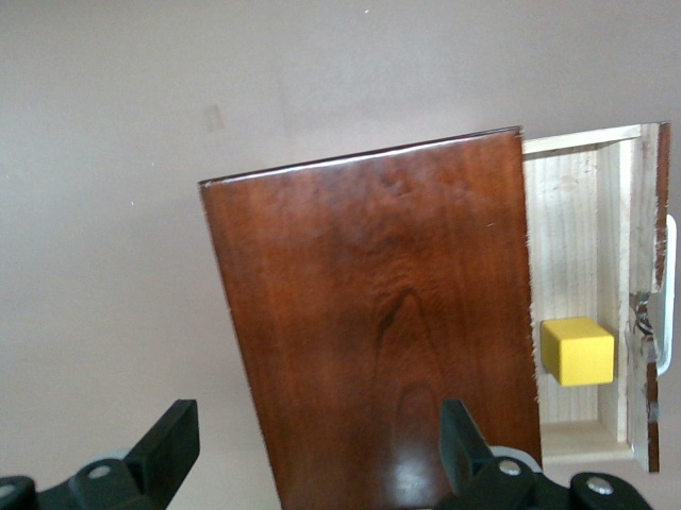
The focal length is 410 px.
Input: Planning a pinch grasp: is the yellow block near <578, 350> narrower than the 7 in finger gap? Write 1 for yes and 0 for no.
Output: 1
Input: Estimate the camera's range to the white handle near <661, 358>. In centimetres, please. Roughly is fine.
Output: Roughly 38 cm.
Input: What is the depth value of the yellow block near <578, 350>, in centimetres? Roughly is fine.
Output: Roughly 41 cm.
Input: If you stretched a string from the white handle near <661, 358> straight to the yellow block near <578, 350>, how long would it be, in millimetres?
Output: Roughly 68 mm.
